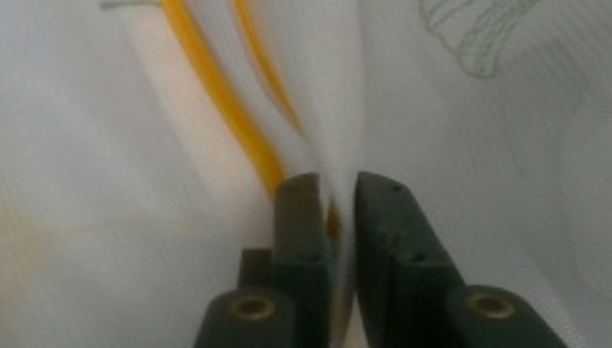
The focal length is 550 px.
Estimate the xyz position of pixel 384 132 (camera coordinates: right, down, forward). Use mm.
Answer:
(22, -12, 159)

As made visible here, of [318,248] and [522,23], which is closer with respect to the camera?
[318,248]

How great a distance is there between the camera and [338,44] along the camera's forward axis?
0.120m

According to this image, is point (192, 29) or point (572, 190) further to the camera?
point (572, 190)

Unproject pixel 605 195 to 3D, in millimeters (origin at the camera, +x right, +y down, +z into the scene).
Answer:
(88, 6, 164)

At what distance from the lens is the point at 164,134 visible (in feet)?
0.416

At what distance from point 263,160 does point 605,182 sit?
10.4 cm

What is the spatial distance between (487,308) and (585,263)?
4.26 inches

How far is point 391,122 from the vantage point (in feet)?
0.521

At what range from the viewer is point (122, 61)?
0.124m

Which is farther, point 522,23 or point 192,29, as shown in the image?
point 522,23

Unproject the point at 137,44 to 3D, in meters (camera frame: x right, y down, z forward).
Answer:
(-0.039, -0.030, 0.126)

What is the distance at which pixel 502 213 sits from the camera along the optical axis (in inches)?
6.30

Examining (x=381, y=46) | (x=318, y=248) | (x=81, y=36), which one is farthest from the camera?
(x=381, y=46)

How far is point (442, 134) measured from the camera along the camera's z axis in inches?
6.24

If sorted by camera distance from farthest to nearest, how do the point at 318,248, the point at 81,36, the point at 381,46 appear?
the point at 381,46
the point at 81,36
the point at 318,248

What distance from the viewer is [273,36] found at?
0.125 meters

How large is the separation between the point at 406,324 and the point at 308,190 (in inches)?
1.46

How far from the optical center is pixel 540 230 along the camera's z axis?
16.2cm

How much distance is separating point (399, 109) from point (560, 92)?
0.049 m

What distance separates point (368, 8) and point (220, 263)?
0.083m

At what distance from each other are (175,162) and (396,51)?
0.233ft

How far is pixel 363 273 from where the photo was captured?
9.3cm
